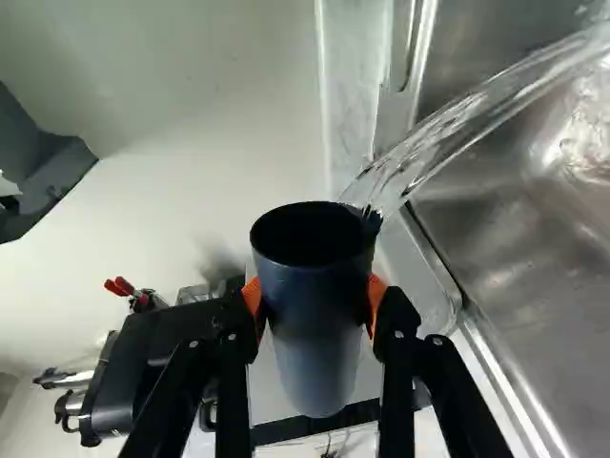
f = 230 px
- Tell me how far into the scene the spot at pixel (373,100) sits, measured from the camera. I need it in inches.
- That's 15.4 inches.
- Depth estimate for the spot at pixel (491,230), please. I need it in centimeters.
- Somewhere near 29.9 centimeters.
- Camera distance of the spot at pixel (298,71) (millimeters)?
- It's 372 millimeters away.
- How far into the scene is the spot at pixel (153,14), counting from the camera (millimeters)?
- It's about 299 millimeters away.
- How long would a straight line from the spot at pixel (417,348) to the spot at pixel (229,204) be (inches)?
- Approximately 20.1 inches.
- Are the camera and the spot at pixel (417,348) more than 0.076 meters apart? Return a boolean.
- True
